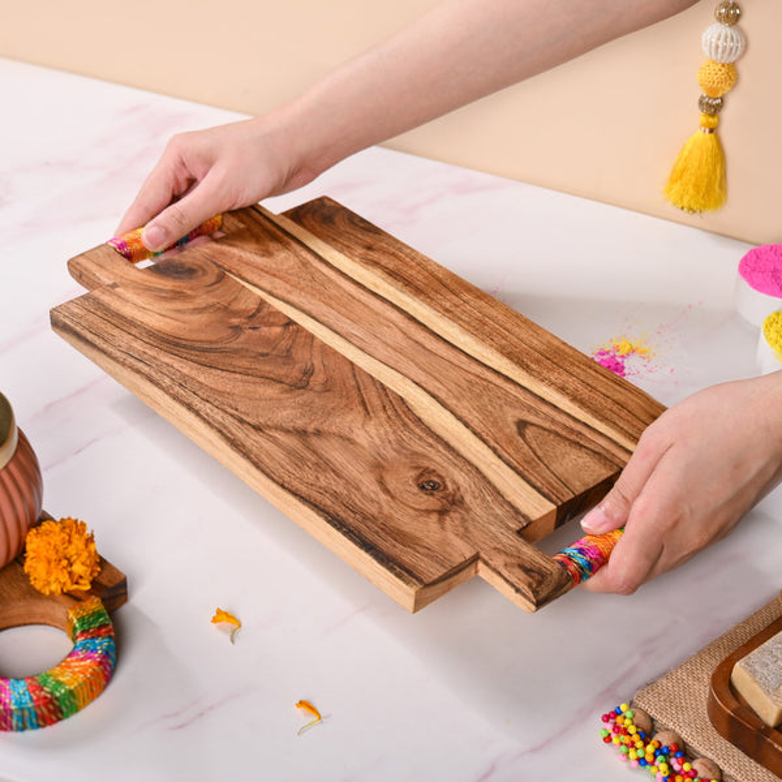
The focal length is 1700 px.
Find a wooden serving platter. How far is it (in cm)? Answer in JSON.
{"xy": [364, 396], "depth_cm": 106.1}
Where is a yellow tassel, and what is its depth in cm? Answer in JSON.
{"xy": [699, 171], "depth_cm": 128.4}
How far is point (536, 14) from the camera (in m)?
1.179
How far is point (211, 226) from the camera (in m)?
1.220
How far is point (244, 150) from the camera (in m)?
1.209
